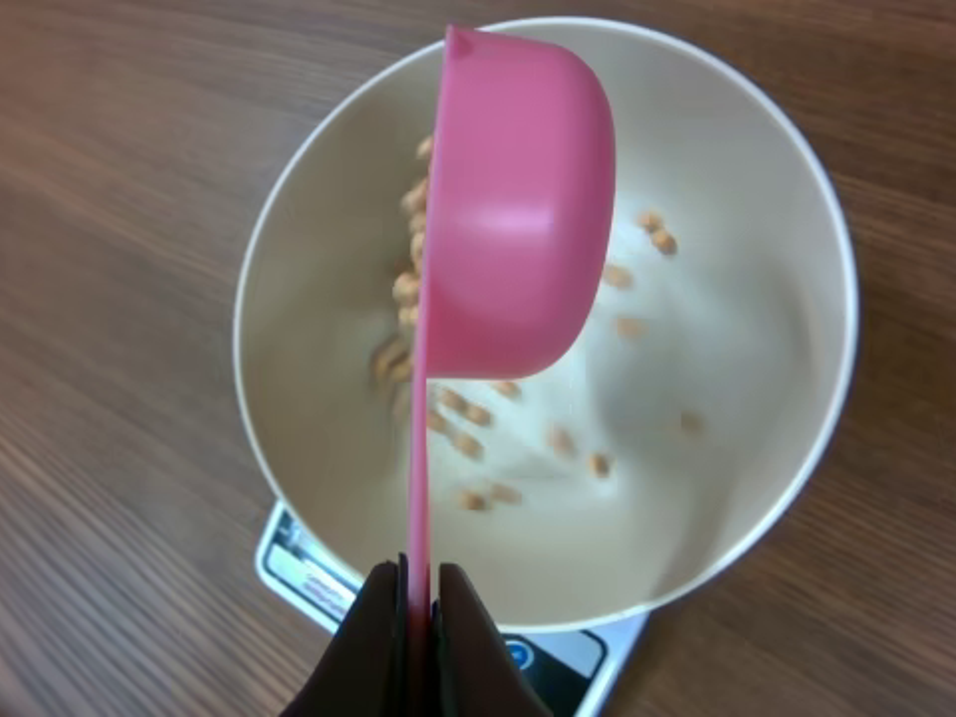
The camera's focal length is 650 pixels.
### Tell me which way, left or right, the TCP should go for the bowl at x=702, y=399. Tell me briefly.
Right, that's it.

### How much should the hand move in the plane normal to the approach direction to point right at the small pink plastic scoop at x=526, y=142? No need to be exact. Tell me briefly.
Shift 0.02 m to the right and 0.06 m up.

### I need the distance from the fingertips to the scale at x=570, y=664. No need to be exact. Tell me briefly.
That's about 0.17 m.

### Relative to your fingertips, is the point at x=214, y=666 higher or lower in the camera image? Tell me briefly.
The point at x=214, y=666 is lower in the camera image.

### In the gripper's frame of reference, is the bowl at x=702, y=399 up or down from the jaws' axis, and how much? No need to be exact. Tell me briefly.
Go 0.03 m down.

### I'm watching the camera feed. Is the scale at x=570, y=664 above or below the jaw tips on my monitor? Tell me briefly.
The scale at x=570, y=664 appears below the jaw tips in the camera image.

